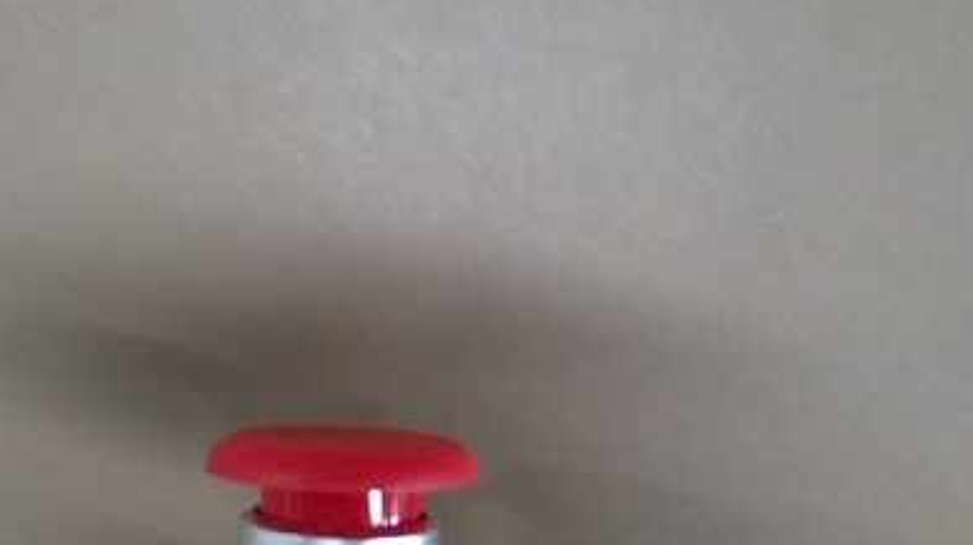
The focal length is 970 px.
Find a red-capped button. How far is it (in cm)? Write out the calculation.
Pixel: (338, 481)
Edge pixels: (236, 481), (471, 481)
Size in pixels = 471 - 236 = 235 px
True size ~ 3.5 cm
Distance from the camera = focal length * true size / size in pixels = 970 * 3.5 / 235 = 14.4 cm
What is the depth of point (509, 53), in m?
0.17
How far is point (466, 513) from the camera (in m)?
0.19
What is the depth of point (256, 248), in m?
0.18
